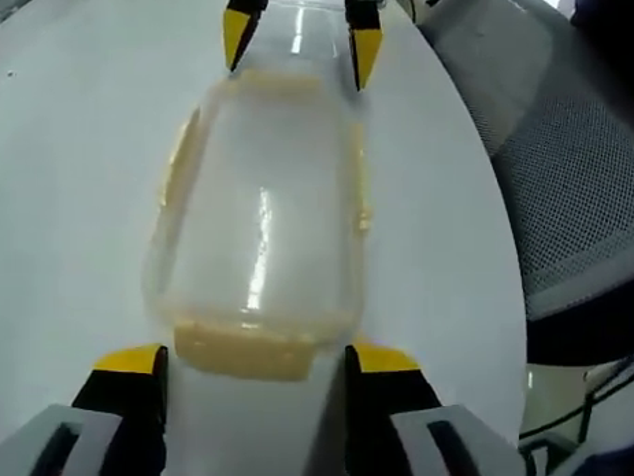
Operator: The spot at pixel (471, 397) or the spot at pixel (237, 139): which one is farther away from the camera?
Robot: the spot at pixel (237, 139)
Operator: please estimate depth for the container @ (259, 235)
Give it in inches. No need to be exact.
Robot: 6 in
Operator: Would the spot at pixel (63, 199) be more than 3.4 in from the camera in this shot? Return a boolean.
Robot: true
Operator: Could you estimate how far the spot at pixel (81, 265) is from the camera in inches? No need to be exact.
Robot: 5 in
